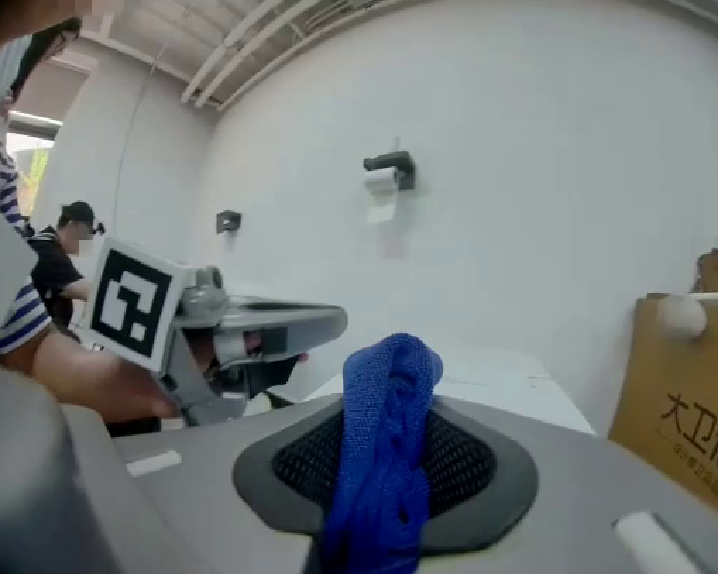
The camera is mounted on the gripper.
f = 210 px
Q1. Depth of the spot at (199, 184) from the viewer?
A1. It's 179.3 centimeters away.

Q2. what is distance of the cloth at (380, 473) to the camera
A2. 7.4 centimeters from the camera.

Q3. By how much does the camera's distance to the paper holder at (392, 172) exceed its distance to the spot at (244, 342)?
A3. 49.4 centimeters.

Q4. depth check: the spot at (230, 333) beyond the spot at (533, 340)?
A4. nope

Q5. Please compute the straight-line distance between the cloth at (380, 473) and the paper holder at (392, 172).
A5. Around 72.6 centimeters, point to point.

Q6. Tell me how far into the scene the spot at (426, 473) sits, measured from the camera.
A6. 7.6 centimeters from the camera.

